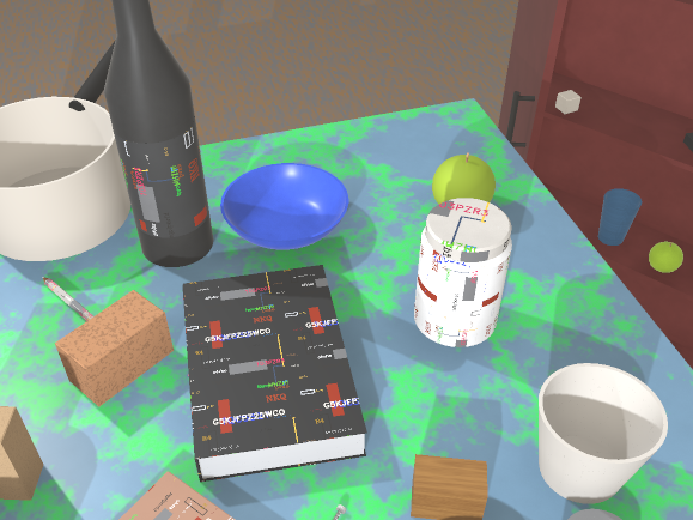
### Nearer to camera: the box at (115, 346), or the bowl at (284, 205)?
The box sits closer.

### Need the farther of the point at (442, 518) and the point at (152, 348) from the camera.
the point at (152, 348)

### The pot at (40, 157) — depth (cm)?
It's roughly 89.3 centimeters from the lens.

